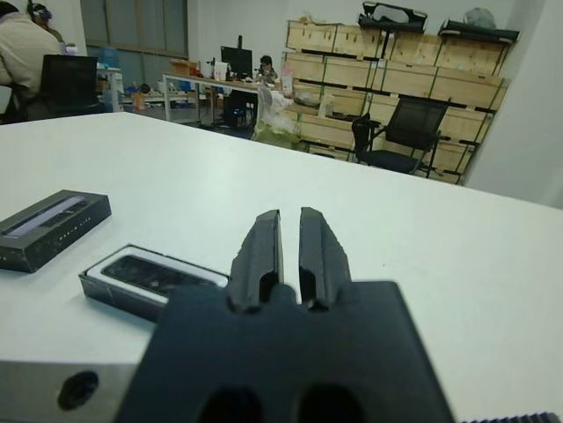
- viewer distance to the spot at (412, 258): 1.0 feet
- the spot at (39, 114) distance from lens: 5.4 feet
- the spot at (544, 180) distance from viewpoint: 6.4 feet
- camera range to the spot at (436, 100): 7.4 feet
